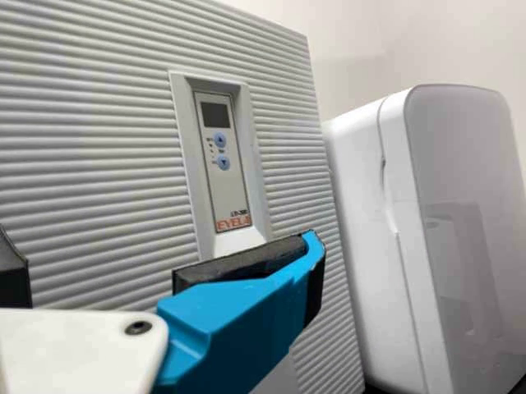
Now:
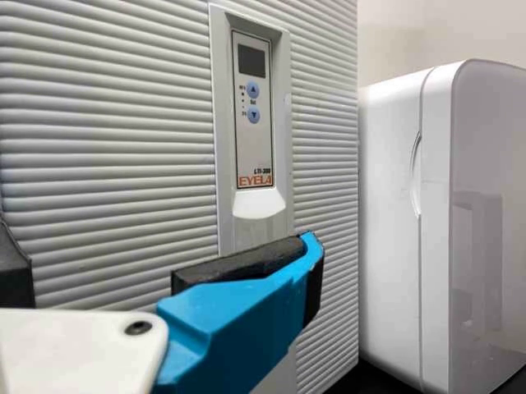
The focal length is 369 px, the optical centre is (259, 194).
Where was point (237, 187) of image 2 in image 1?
[217, 231]
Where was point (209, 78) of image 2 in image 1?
[177, 136]
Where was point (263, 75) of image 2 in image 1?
[228, 126]
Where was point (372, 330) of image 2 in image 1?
[373, 353]
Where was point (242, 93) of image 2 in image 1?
[210, 145]
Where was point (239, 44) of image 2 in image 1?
[202, 102]
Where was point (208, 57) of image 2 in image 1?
[173, 117]
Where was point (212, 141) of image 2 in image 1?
[186, 192]
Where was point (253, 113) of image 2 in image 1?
[223, 161]
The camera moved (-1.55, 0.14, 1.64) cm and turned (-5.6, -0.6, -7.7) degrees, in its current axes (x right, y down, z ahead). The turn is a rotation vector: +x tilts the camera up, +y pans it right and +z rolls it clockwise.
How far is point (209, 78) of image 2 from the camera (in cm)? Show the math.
Same point in image 1: (177, 136)
Lens distortion: small
With the camera's turn undone = (177, 136) rotated by (5.6, 0.6, 7.7) degrees = (190, 88)
Shift in x = 190 − 209 = -19 px
Pixels from centre = 190 − 259 = -69 px
Depth = (focal length × move right − pixels from centre × move ahead) / shift = (369 × (-1.55) − (-69) × 1.64) / (-19) = (-571.95 − (-113.16)) / (-19) = -458.79 / (-19) = 24.1 cm
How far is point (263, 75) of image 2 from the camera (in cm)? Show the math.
Same point in image 1: (228, 126)
Lens distortion: small
With the camera's turn undone = (228, 126) rotated by (5.6, 0.6, 7.7) degrees = (243, 85)
Shift in x = 243 − 263 = -20 px
Pixels from centre = 243 − 259 = -16 px
Depth = (focal length × move right − pixels from centre × move ahead) / shift = (369 × (-1.55) − (-16) × 1.64) / (-20) = (-571.95 − (-26.24)) / (-20) = -545.71 / (-20) = 27.3 cm
